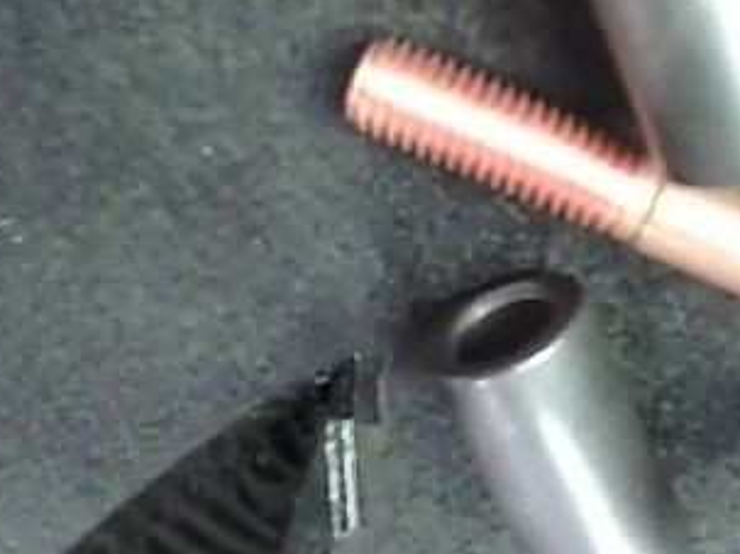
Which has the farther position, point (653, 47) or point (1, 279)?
point (1, 279)

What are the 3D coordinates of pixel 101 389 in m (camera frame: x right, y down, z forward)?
(-0.035, 0.015, 0.148)

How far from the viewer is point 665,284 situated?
4.96 inches

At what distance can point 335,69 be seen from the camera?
0.117 m

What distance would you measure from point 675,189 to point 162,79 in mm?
56

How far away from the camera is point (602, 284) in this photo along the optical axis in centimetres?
12.7

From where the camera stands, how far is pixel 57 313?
141 millimetres

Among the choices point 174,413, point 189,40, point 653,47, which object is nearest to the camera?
point 653,47

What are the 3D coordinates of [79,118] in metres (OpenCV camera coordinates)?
(-0.032, -0.018, 0.125)

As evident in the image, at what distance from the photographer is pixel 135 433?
0.151 m

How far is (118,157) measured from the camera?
127 millimetres

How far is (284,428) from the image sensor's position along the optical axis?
0.394 feet

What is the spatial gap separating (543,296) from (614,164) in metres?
0.021

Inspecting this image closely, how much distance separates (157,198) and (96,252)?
0.012 meters

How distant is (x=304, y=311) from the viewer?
0.446 ft

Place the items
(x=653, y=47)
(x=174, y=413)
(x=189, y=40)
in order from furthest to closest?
(x=174, y=413) > (x=189, y=40) > (x=653, y=47)

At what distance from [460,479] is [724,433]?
0.035 meters

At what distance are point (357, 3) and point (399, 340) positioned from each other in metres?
0.043

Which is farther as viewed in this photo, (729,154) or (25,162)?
(25,162)

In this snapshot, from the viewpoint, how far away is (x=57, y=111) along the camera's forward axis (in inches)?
4.91

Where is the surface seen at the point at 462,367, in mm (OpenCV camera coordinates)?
(10, 10, 124)

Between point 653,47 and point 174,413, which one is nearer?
point 653,47
